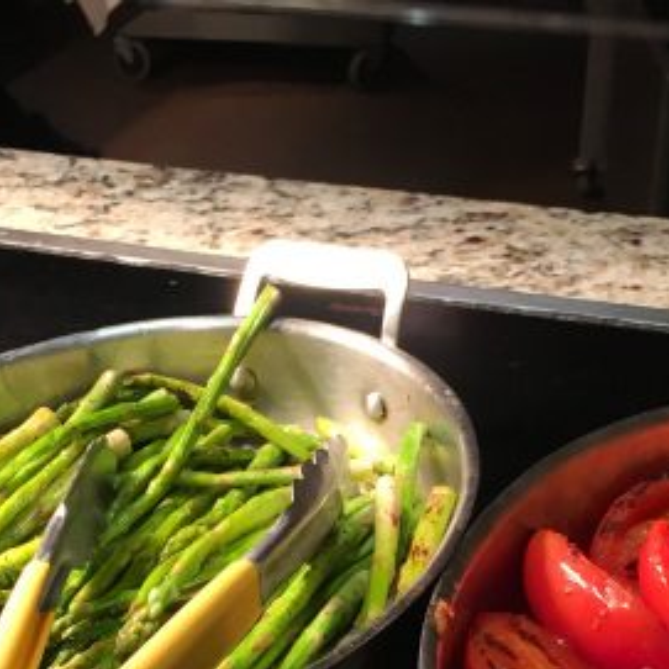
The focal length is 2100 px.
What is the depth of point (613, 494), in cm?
86.0
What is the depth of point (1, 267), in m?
1.16
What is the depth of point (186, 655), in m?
0.72
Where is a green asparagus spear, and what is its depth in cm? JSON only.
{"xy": [383, 549], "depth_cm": 88.0}
